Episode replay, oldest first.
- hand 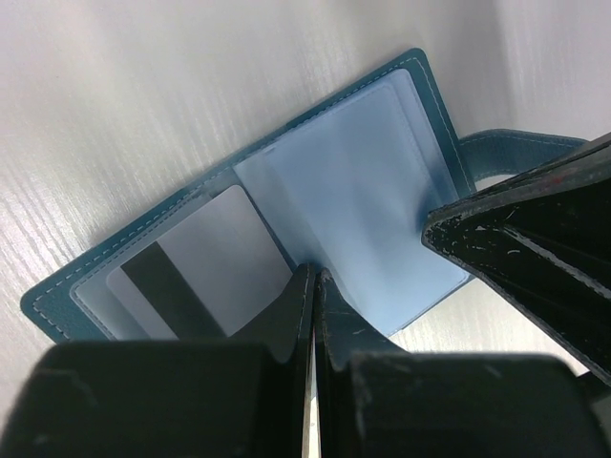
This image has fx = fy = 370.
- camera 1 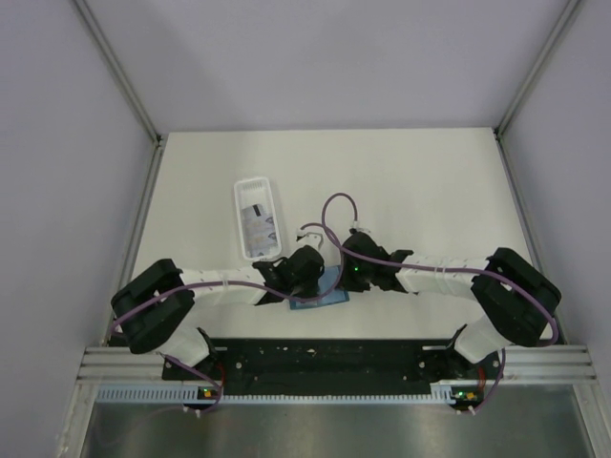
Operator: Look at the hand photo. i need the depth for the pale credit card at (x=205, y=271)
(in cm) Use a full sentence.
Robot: The depth of the pale credit card at (x=205, y=271) is 13.5 cm.
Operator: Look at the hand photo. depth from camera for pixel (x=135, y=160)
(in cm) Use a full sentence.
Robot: The picture puts pixel (x=135, y=160) at a depth of 12.6 cm.
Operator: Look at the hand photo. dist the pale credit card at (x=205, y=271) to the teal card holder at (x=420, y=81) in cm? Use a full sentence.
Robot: The teal card holder at (x=420, y=81) lies at a distance from the pale credit card at (x=205, y=271) of about 10.7 cm.
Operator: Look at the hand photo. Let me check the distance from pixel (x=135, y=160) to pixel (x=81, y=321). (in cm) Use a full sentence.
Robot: The distance from pixel (x=135, y=160) to pixel (x=81, y=321) is 6.0 cm.
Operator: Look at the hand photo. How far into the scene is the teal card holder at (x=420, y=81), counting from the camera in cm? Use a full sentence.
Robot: Along the camera's viewing axis, the teal card holder at (x=420, y=81) is 14.0 cm out.
